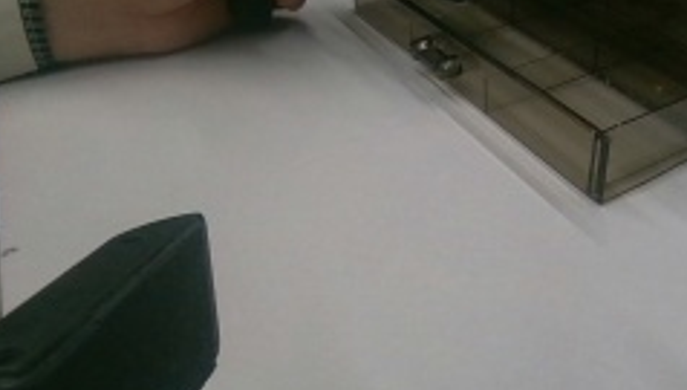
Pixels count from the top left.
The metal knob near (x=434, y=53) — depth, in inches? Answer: 11.9 in.
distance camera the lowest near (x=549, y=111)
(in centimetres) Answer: Approximately 23.5 cm.
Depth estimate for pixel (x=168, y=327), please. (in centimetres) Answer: The camera is 7.6 cm from pixel (x=168, y=327).
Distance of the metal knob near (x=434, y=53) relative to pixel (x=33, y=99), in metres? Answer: ~0.198 m
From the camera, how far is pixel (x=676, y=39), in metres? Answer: 0.246 m.
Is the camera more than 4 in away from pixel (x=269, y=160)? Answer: yep
